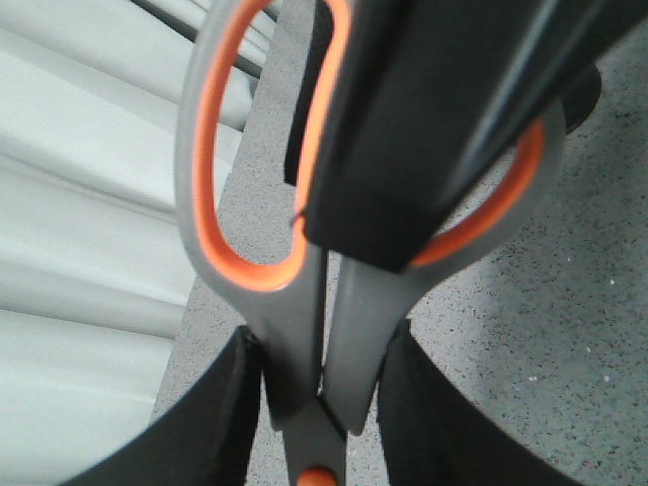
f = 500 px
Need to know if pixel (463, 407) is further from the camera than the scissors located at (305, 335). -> Nope.
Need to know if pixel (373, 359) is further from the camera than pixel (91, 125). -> Nope.
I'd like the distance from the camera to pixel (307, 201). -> About 8.7 cm.
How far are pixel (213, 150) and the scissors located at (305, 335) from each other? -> About 4.2 cm.
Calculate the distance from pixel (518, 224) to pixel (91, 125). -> About 52.9 cm.
